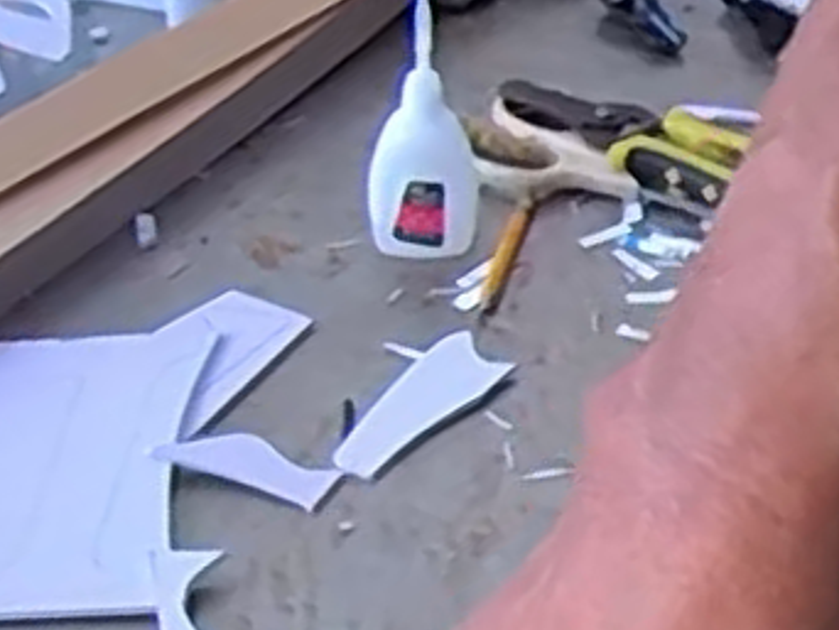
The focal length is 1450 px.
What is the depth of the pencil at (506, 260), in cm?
60.1
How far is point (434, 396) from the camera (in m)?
0.53
